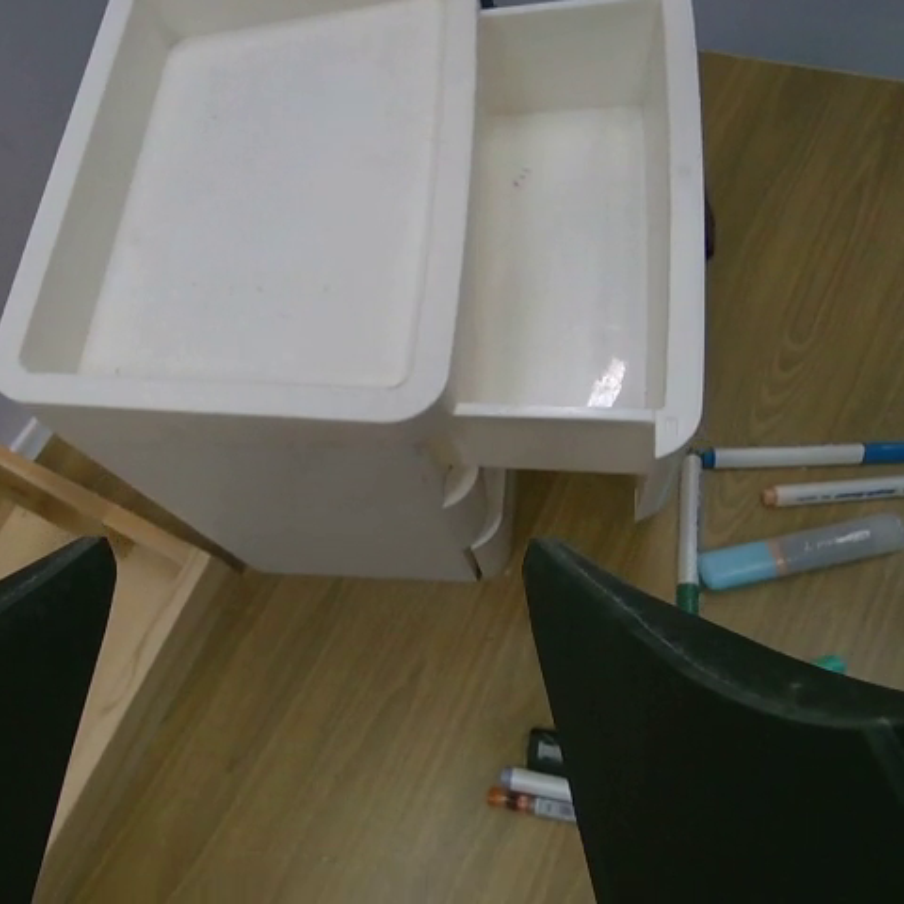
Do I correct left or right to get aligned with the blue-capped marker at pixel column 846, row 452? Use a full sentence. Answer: Relative to the gripper, the blue-capped marker at pixel column 846, row 452 is on the right.
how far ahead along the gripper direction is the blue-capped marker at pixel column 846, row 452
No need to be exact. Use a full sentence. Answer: The approach depth from the fingertips to the blue-capped marker at pixel column 846, row 452 is about 0.22 m.
